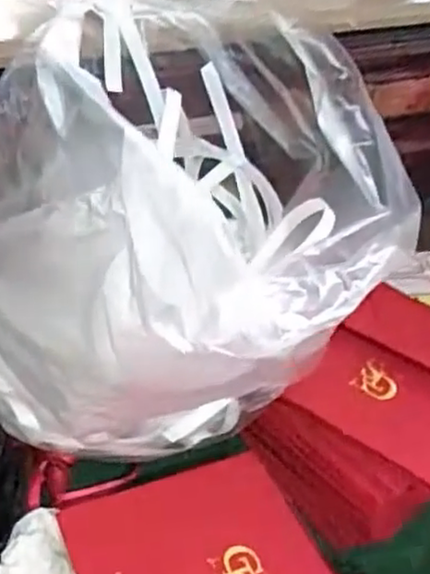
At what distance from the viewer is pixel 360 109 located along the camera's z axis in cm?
37.1

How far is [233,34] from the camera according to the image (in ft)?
1.432

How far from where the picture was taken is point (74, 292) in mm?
412

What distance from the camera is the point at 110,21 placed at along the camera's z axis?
423 millimetres

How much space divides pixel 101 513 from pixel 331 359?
18.3 centimetres

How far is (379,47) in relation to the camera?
510mm

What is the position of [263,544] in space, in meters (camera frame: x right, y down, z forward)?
(0.028, 0.153, 0.423)

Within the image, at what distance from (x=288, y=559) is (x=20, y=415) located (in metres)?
0.180

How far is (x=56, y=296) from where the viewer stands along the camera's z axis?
0.411 metres

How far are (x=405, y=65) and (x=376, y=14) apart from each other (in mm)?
42

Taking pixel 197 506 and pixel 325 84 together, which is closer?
pixel 325 84

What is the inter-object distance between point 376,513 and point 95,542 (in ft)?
0.584

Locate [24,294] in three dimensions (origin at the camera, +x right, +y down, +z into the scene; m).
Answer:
(-0.114, 0.005, 0.410)

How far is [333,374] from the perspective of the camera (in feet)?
1.574

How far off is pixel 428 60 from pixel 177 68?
19.8 centimetres

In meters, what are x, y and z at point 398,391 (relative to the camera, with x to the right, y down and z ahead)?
(0.120, 0.070, 0.481)

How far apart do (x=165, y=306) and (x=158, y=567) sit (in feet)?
0.785

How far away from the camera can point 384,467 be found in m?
0.451

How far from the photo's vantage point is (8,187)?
0.372 meters
